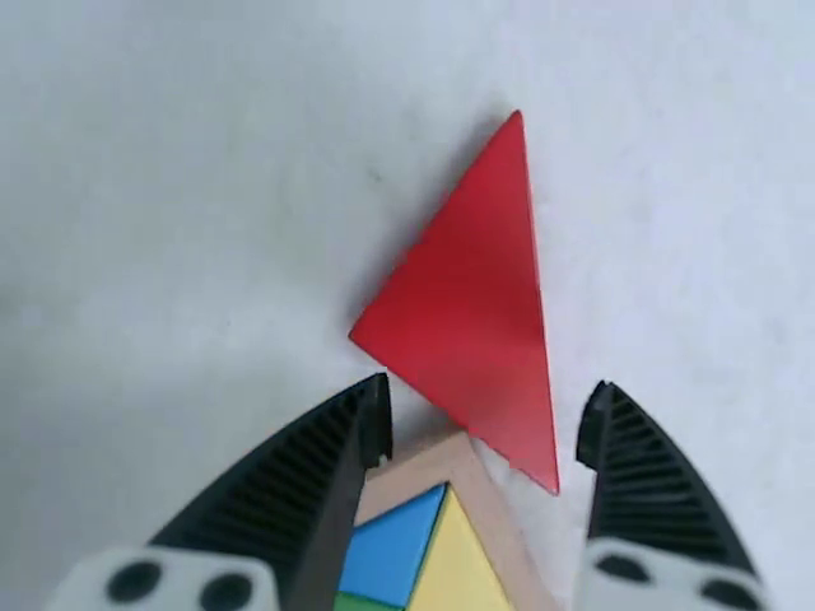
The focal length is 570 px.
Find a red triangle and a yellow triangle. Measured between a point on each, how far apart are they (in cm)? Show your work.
Red triangle: pixel (453, 323), depth ≈ 14.6 cm
Yellow triangle: pixel (456, 579), depth ≈ 15.7 cm
Gap in the image plane ≈ 7.0 cm
Depth gap = 15.7 - 14.6 = 1.1 cm
Distance = √(gap in the image plane² + depth gap²) = √(7.0² + 1.1²) = 7.1 cm
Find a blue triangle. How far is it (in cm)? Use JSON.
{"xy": [386, 550], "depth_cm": 15.3}
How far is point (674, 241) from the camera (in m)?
0.146
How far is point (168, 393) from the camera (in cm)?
14.9
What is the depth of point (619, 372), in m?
0.151
